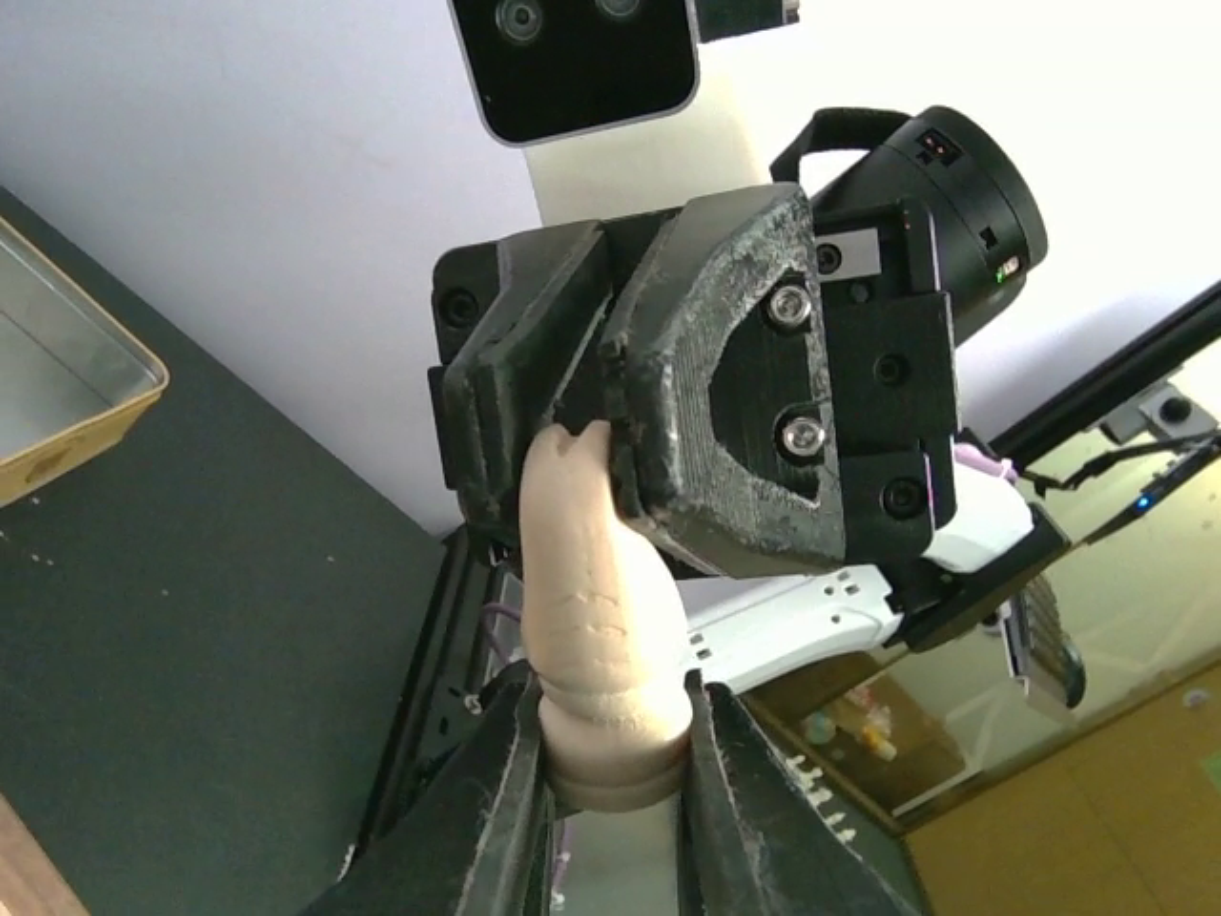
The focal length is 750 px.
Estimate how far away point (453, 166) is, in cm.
59.9
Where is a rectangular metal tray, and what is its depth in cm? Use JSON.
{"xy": [79, 380], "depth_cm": 48.1}
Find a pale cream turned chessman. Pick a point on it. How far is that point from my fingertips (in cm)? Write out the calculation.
Where the fingertips would meet: at (618, 721), depth ≈ 9.6 cm
Pale cream turned chessman: at (603, 621), depth ≈ 7.1 cm
Ahead = object depth - fingertip depth = 7.1 - 9.6 = -2.5 cm
Right of the fingertips ≈ -0.2 cm
Down from the fingertips ≈ -1.8 cm
Total distance = √(ahead² + right² + down²) = √((-2.5)² + (-0.2)² + (-1.8)²) = 3.1 cm
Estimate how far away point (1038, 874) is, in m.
2.647
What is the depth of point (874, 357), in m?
0.139
